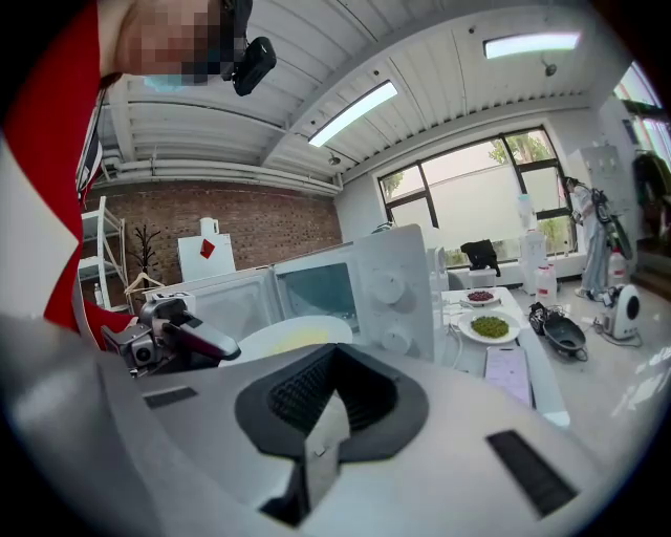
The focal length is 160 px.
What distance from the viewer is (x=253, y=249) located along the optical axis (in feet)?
6.939

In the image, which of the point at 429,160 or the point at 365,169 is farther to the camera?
the point at 365,169

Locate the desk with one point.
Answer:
(545,368)

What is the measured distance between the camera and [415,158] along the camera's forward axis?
2344mm

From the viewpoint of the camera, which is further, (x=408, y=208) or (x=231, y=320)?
(x=408, y=208)

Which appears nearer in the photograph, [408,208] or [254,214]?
[254,214]

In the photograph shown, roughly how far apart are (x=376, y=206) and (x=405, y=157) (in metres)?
1.014

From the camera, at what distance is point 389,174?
2.803m

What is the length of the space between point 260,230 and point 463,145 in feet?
11.444

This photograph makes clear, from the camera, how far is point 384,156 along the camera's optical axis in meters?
2.486

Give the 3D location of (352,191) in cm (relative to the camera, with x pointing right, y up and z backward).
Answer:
(33.4, 154.0, -317.4)

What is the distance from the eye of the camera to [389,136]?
2077 mm

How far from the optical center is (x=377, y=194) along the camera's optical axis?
2.859 meters

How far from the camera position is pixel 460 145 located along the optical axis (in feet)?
5.978

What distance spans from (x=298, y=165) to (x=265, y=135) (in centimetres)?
87.6

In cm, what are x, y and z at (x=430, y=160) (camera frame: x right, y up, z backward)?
(160.2, 177.8, -222.6)

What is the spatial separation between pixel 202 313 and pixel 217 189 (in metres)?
2.312

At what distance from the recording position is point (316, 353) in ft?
0.284
